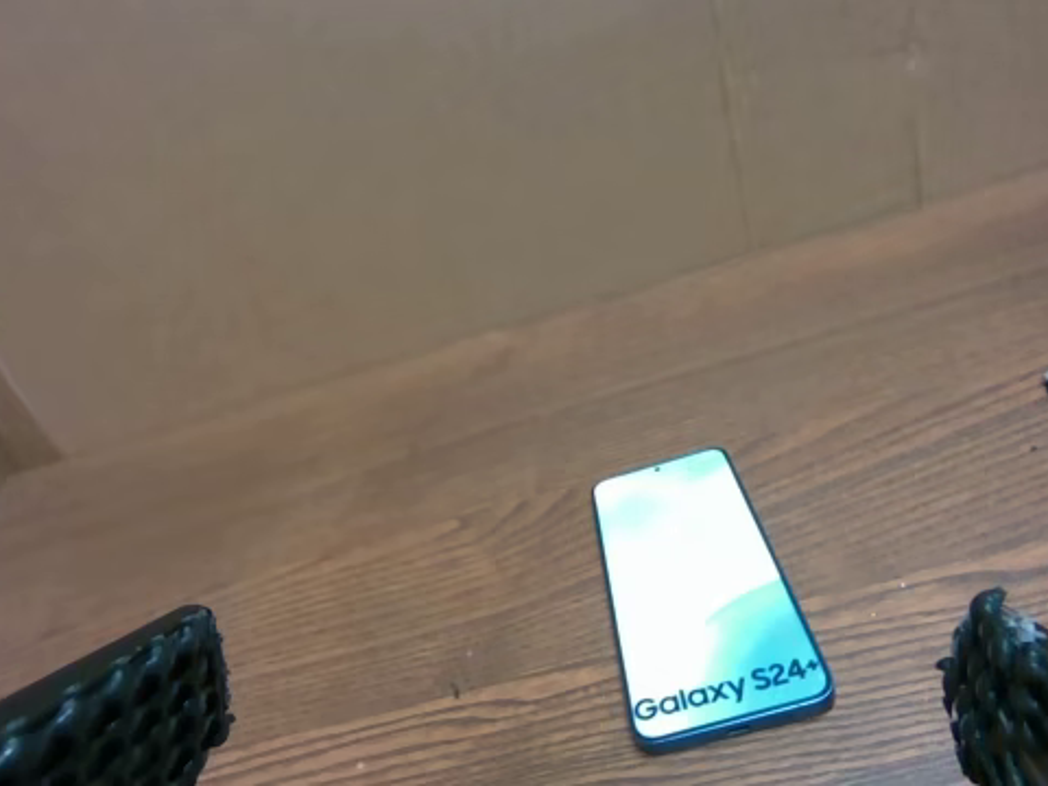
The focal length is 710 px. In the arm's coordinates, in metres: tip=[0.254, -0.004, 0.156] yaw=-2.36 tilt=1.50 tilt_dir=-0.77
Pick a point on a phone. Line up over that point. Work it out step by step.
Phone: pixel (706, 594)
Going straight down, the gripper lands: below the picture
Gap right in the picture ≈ 0.019 m
Gap up in the picture ≈ 0.151 m
Picture right, in the arm's axes = (cos(yaw), sin(yaw)) = (cos(-2.36), sin(-2.36)) = (-0.710, -0.704)
Picture up, in the arm's axes = (-sin(yaw), cos(yaw)) = (0.704, -0.710)
Move = gap right × picture right + gap up × picture up = 0.019 × (-0.710, -0.704) + 0.151 × (0.704, -0.710) = (0.093, -0.121) m
Goal = tip + move = (0.254, -0.004) + (0.093, -0.121) = (0.347, -0.125) m
Length of the move = √(0.093² + (-0.121)²) = 0.153 m
Lined up already (within 0.02 m)? 0.153 ≥ 0.02, so no
